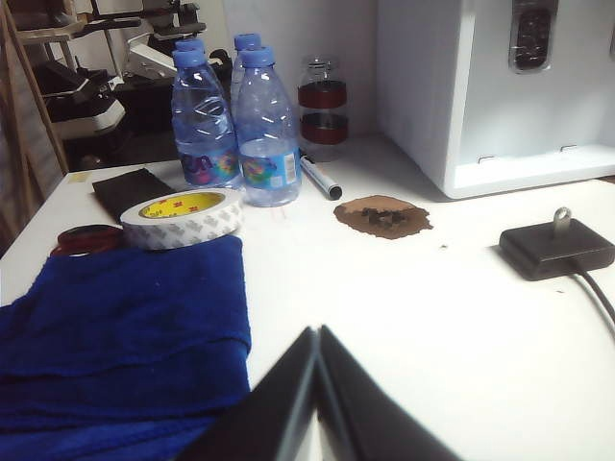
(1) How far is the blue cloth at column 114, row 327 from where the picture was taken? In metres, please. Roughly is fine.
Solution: 0.32
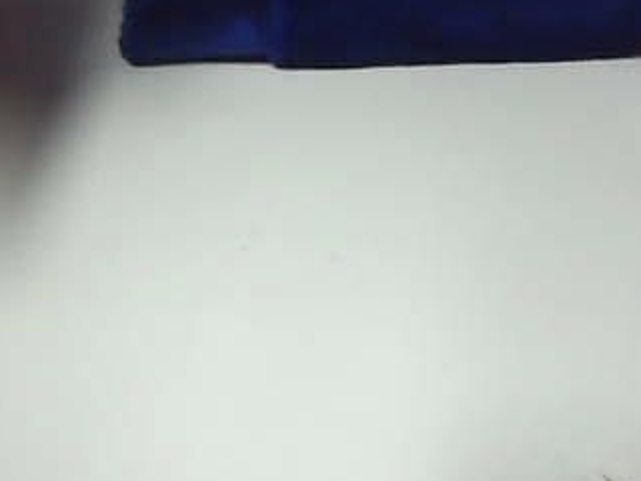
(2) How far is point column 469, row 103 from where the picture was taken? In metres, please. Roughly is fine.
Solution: 0.29
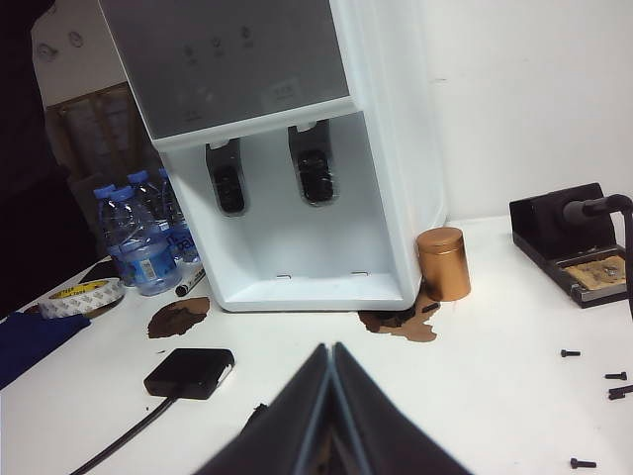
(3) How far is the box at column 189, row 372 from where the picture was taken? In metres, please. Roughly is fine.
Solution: 0.42
